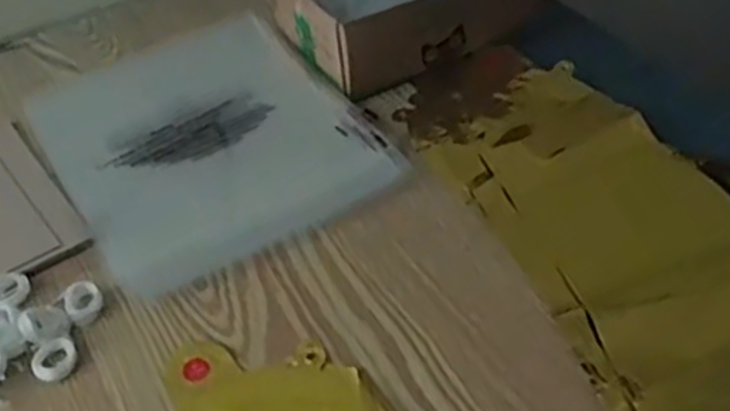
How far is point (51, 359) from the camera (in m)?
0.509
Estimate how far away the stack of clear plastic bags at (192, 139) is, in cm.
65.1
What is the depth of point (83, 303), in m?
0.535
